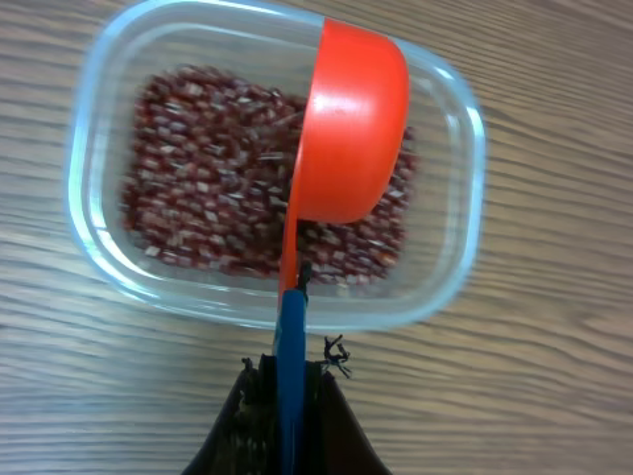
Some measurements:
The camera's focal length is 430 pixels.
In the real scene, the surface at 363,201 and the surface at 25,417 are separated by 0.188 m, point to point.
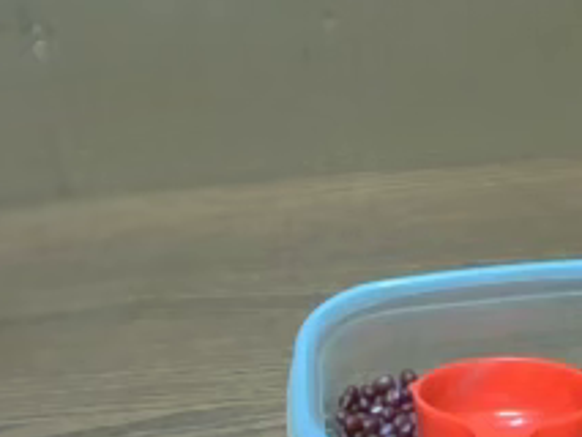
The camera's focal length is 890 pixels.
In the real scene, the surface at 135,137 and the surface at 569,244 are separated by 0.304 m, point to point.
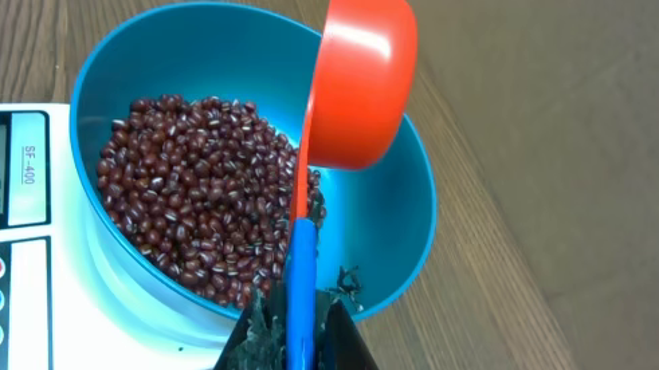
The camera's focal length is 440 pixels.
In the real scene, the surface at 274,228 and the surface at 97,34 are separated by 0.199 m, point to point.
